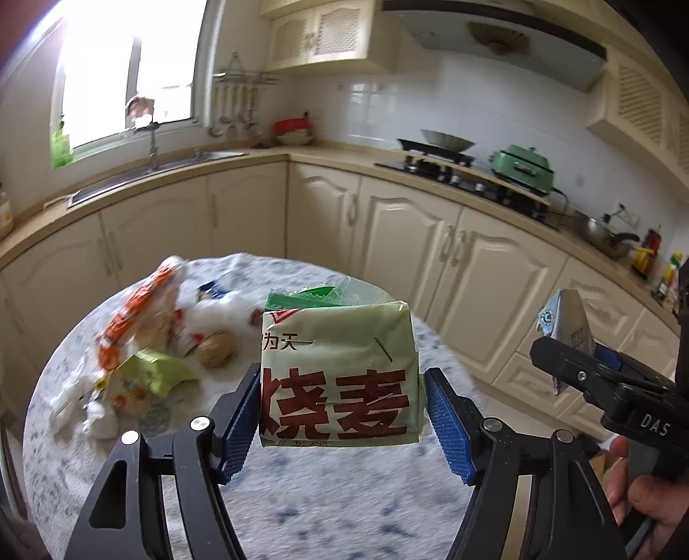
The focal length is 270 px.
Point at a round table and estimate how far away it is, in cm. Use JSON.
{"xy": [301, 508], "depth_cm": 18.4}
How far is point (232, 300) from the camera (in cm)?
29.4
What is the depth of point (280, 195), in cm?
122.4
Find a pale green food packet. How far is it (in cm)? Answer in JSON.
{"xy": [338, 372], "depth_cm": 10.3}
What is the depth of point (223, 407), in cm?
8.3
